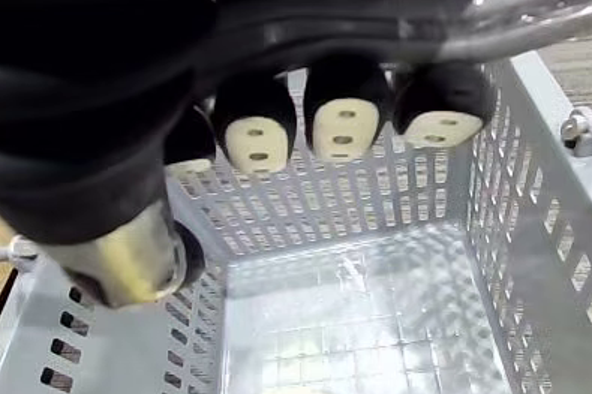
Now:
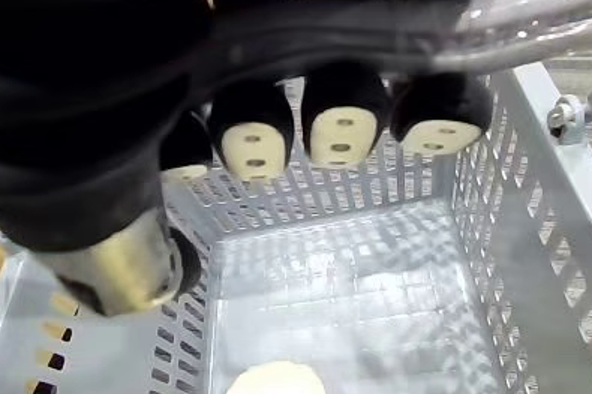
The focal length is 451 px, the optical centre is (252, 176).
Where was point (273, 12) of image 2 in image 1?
moved
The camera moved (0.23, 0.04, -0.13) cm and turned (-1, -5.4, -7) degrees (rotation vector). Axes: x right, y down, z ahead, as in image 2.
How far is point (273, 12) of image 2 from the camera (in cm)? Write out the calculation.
Match in image 1: it moved, so can't triangulate
Depth by eye ≈ 7.7 cm
